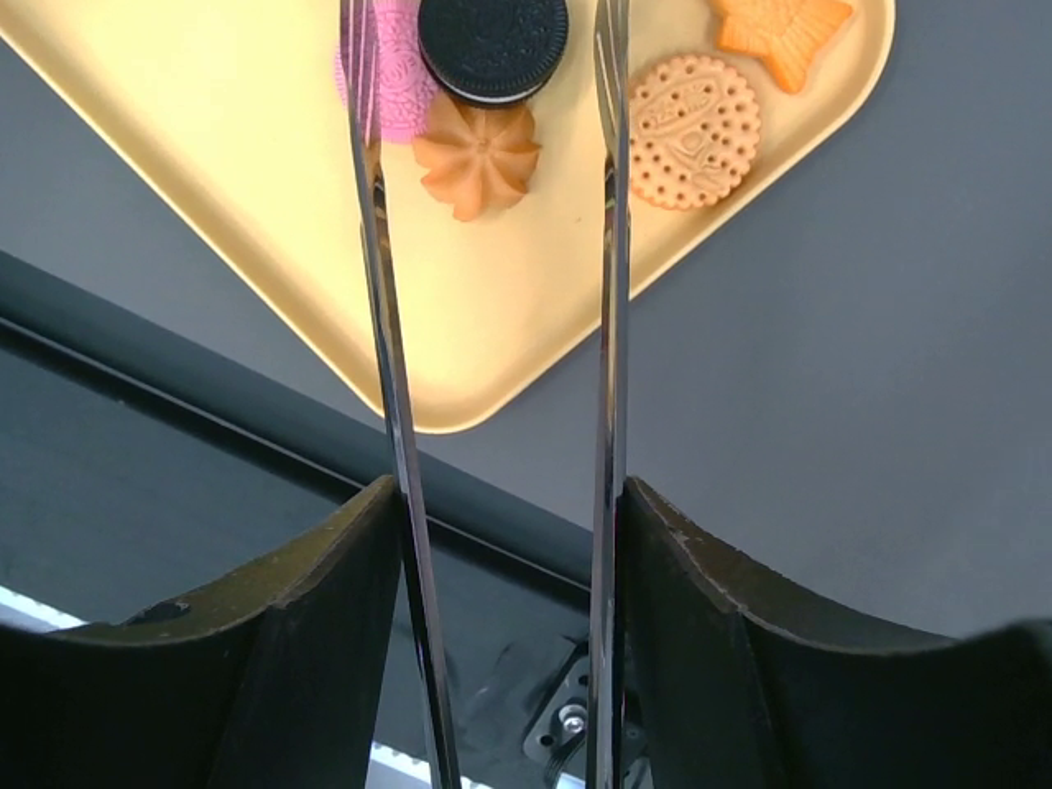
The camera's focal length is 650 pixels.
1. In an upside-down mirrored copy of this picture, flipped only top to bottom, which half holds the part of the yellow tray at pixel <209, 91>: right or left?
Left
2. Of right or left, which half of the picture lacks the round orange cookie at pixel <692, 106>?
Left
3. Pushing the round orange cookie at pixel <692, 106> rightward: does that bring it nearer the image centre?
No
